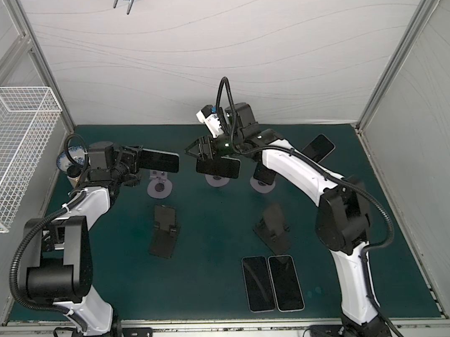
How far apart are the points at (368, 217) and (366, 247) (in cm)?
5.6
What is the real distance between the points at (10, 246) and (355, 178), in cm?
92.8
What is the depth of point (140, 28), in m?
0.950
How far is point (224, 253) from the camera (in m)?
0.908
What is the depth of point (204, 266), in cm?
88.7
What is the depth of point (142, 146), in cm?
92.1
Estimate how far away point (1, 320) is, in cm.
83.3
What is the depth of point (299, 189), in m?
0.646
